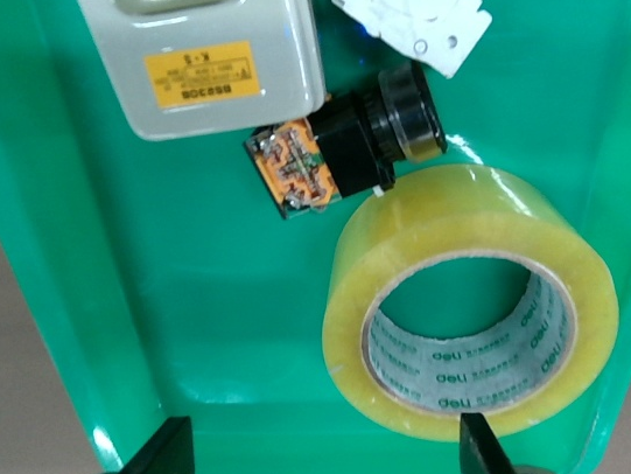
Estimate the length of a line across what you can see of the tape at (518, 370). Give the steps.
Real size: about 11.7 cm
Edge pixels: (452, 440), (496, 169)
Apparent size = sqrt((496 - 452)^2 + (440 - 169)^2) = 275 px
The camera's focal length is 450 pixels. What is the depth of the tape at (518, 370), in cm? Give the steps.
Distance = focal length * real size / apparent size = 450 * 11.7 / 275 = 19.1 cm
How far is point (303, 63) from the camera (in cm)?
12.7
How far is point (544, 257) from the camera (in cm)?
15.3
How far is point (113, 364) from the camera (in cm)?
22.0
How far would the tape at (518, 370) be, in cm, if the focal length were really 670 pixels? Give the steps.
Distance = focal length * real size / apparent size = 670 * 11.7 / 275 = 28.5 cm
